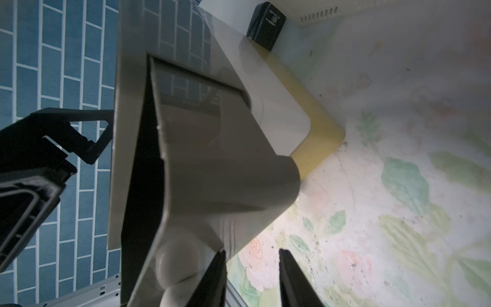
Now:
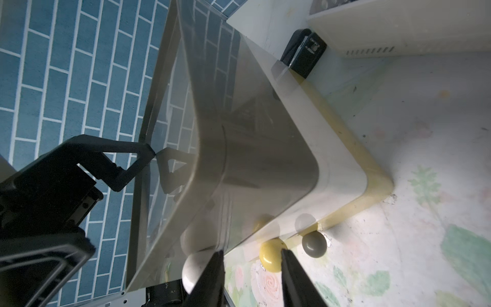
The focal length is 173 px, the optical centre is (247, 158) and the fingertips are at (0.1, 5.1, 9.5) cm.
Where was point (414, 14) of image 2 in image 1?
out of view
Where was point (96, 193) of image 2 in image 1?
[69, 167]
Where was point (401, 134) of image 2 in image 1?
[348, 87]
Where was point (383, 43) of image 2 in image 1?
[327, 4]
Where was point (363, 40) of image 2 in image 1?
[310, 3]
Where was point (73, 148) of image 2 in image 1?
[38, 118]
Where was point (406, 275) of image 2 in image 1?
[357, 209]
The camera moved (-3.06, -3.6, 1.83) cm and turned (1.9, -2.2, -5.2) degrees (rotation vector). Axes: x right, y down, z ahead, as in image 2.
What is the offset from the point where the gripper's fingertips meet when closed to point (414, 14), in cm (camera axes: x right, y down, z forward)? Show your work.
Same point in image 1: out of view, so can't triangulate
Depth ≈ 14.0 cm
Right of the camera ≈ 13.5 cm
Down from the camera ≈ -10.9 cm
Offset = (right, down, depth) − fingertips = (13.5, -10.9, 14.0) − (0.1, 5.1, 9.5) = (13.4, -16.0, 4.5) cm
Between the fingers? no
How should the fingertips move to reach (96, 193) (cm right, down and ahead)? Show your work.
Same point in image 1: (69, 167)
Lens distortion: small
Without the rotation = (69, 167) rotated by (-1.9, 2.2, 5.2) degrees = (82, 157)
Disparity in y = 157 − 193 = -36 px
Pixels from centre = 157 − 158 = -1 px
Depth = (focal length × move down − pixels from centre × move ahead) ÷ disparity = (173 × (-3.6) − (-1) × 1.83) ÷ (-36) = (-622.8 − (-1.83)) ÷ (-36) = -620.97 ÷ (-36) = 17.2 cm
Right of the camera ≈ -15.1 cm
Down from the camera ≈ 3.2 cm
Offset = (right, down, depth) − fingertips = (-15.1, 3.2, 17.2) − (0.1, 5.1, 9.5) = (-15.2, -1.9, 7.7) cm
Between the fingers? no
